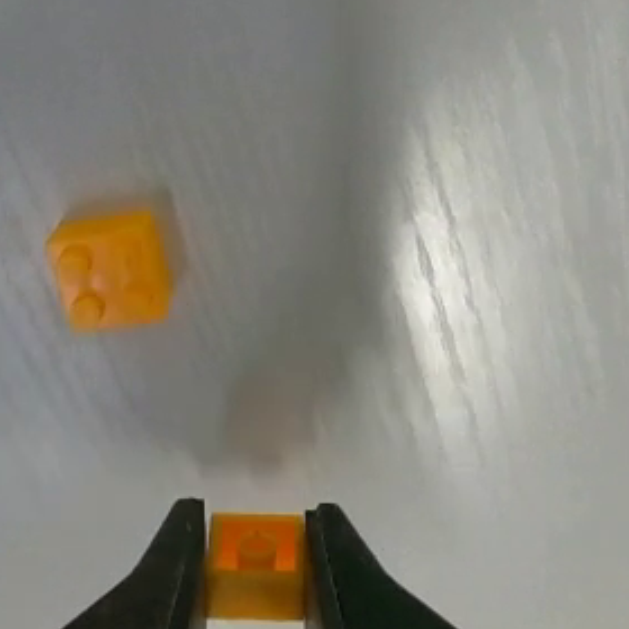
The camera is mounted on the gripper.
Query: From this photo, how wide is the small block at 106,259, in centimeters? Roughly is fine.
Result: Best guess: 2 cm.
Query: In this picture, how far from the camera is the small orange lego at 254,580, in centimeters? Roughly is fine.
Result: The small orange lego at 254,580 sits about 13 cm away.
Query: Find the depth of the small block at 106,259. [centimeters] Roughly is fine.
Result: 14 cm or so.
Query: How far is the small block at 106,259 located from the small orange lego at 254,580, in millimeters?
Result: About 54 mm apart.
